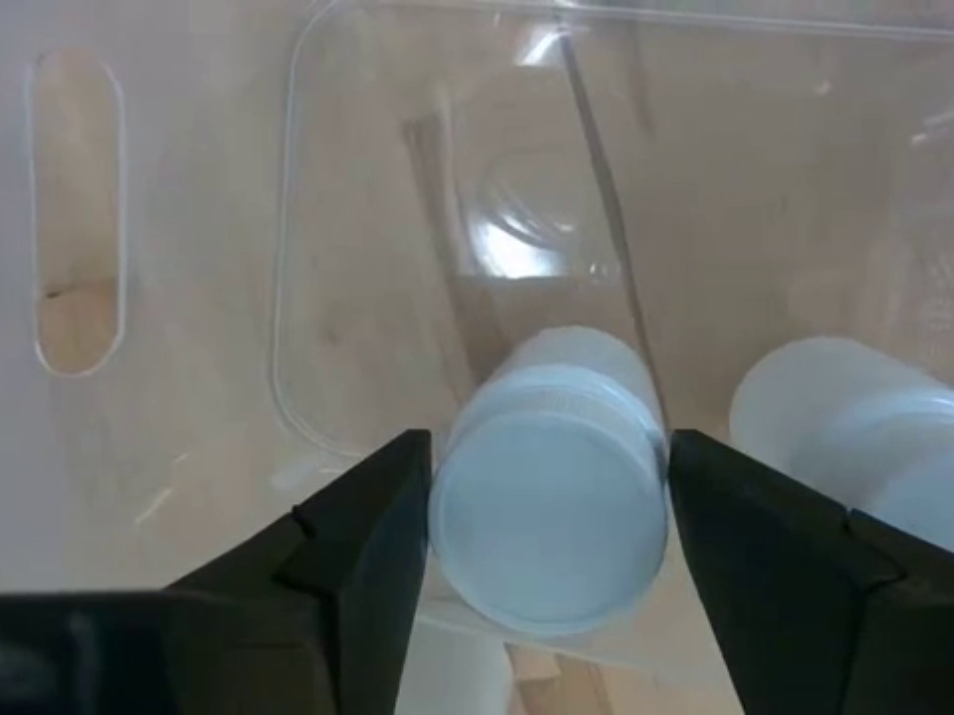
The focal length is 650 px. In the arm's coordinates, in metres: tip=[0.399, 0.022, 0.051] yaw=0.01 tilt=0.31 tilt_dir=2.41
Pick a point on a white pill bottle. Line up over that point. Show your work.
White pill bottle: at (547, 495)
Going straight down, the gripper lands at: (564, 464)
Error right in the image ≈ 0.000 m
Error up in the image ≈ 0.001 m
Image right, in the arm's axes = (cos(yaw), sin(yaw)) = (cos(0.01), sin(0.01)) = (1.000, 0.010)
Image up, in the arm's axes = (-sin(yaw), cos(yaw)) = (-0.010, 1.000)
Move = error right · image right + error up · image up = 0.000 · (1.000, 0.010) + 0.001 · (-0.010, 1.000) = (0.000, 0.001) m
New position = tip + move = (0.399, 0.022) + (0.000, 0.001) = (0.399, 0.023) m
Distance to move = √(0.000² + 0.001²) = 0.001 m
Lined up already (within 0.02 m)? 0.001 < 0.02, so yes
